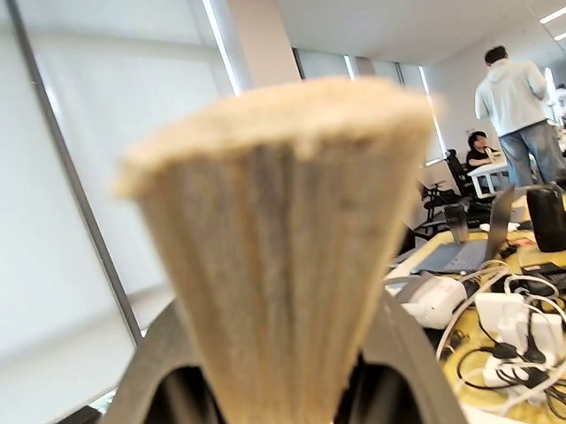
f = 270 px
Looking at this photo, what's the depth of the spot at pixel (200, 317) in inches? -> 2 in.
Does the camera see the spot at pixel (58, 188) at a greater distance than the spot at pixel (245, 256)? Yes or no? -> Yes.
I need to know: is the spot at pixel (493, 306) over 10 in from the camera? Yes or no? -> Yes.
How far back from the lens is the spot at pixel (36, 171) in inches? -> 48 in.
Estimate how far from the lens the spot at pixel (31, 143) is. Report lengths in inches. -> 48 in.
